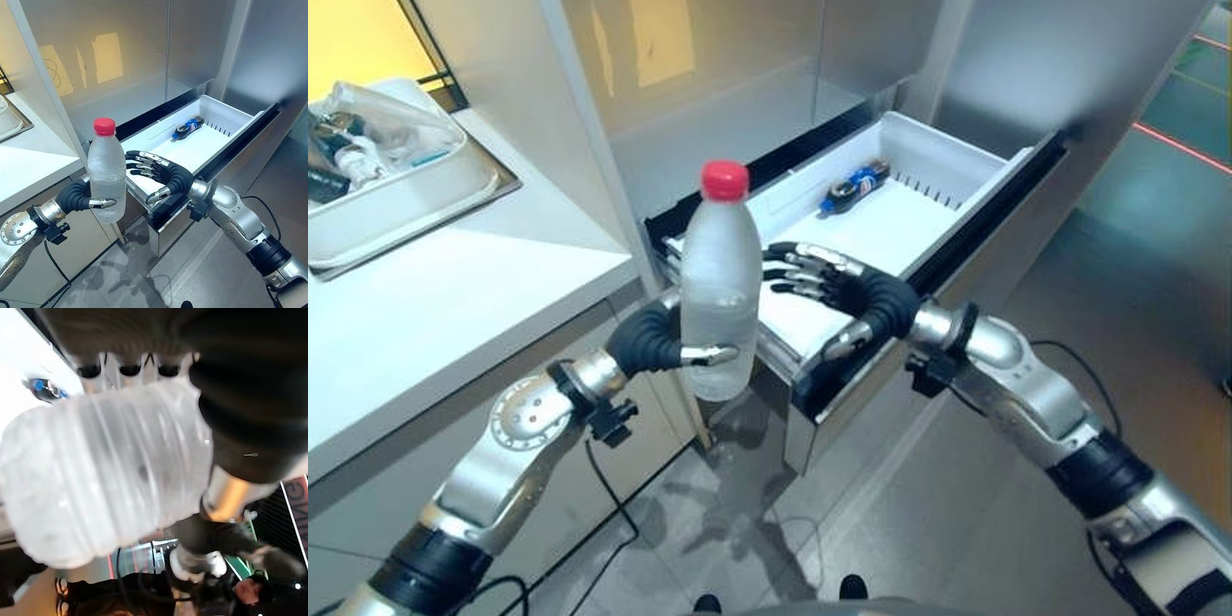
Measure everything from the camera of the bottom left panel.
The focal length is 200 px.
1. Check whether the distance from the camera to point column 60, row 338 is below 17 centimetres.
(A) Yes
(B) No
(A)
